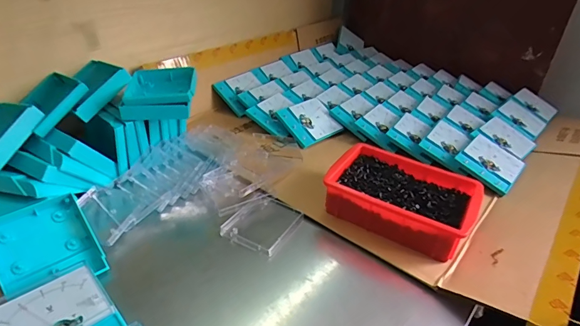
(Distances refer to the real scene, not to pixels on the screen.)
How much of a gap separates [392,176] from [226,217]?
0.260 m

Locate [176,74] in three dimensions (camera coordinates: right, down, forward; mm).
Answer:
(-195, -152, 641)

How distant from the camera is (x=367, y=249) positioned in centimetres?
50.9

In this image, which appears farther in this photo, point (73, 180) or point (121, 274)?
point (73, 180)

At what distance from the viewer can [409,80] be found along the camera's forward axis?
3.093 feet

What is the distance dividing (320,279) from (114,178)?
36.2 cm

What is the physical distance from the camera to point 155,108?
0.596 metres

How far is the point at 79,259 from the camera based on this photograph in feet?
1.516

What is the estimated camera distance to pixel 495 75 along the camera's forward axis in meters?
1.037

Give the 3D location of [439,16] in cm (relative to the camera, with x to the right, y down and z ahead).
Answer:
(40.3, -39.4, 100.3)

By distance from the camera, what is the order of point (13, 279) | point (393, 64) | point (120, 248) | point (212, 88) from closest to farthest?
1. point (13, 279)
2. point (120, 248)
3. point (212, 88)
4. point (393, 64)

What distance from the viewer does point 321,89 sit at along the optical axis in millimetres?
859

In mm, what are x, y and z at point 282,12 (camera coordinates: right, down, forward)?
(-20, -390, 966)

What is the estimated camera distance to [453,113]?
79.6 cm

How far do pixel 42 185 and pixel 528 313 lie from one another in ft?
2.013

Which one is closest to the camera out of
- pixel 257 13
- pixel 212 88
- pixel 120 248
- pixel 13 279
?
pixel 13 279

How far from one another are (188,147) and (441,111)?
21.17 inches

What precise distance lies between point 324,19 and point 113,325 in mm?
969

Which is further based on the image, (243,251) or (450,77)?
(450,77)

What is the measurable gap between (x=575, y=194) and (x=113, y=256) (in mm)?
690

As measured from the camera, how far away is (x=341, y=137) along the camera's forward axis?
755 mm

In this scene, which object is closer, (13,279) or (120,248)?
(13,279)

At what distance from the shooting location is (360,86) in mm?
894
